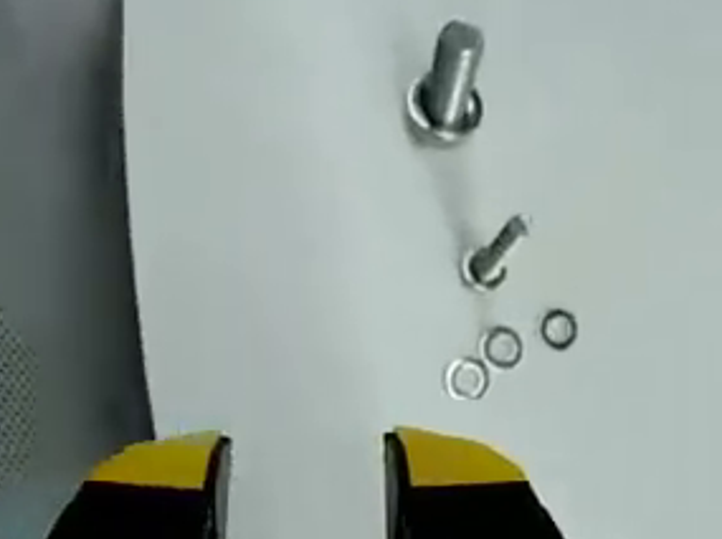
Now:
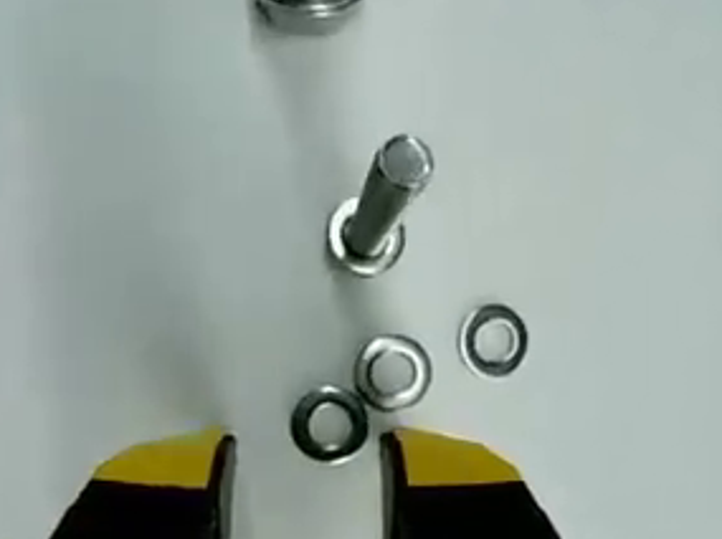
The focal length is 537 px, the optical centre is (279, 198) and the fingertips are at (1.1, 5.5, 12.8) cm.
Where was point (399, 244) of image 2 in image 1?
[502, 273]
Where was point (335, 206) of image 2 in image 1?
[464, 253]
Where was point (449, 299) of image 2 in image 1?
[531, 306]
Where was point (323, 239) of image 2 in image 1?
[457, 272]
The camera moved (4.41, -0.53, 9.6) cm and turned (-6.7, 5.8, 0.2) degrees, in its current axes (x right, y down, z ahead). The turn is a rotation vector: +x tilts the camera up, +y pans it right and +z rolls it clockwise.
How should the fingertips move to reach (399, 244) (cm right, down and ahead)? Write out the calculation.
In image 1: (502, 273)
Lens distortion: too large to triangulate
Estimated depth ≈ 13.8 cm
Right of the camera = (x - centre x) * depth / focal length = (399 - 279) * 13.8 / 537 = 3.1 cm
Down from the camera = (y - centre y) * depth / focal length = (244 - 198) * 13.8 / 537 = 1.2 cm
From the fingertips = (right, down, depth) - fingertips = (3.1, 1.2, 13.8) - (1.1, 5.5, 12.8) = (2.0, -4.3, 1.0) cm
Would closing now pinch that exact spot? no
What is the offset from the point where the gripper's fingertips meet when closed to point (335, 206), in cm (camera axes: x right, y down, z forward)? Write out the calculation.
In image 1: (464, 253)
Lens distortion: too large to triangulate
Estimated depth ≈ 14.4 cm
Right of the camera = (x - centre x) * depth / focal length = (335 - 279) * 14.4 / 537 = 1.5 cm
Down from the camera = (y - centre y) * depth / focal length = (206 - 198) * 14.4 / 537 = 0.2 cm
From the fingertips = (right, down, depth) - fingertips = (1.5, 0.2, 14.4) - (1.1, 5.5, 12.8) = (0.4, -5.3, 1.6) cm
Would closing now pinch that exact spot? no
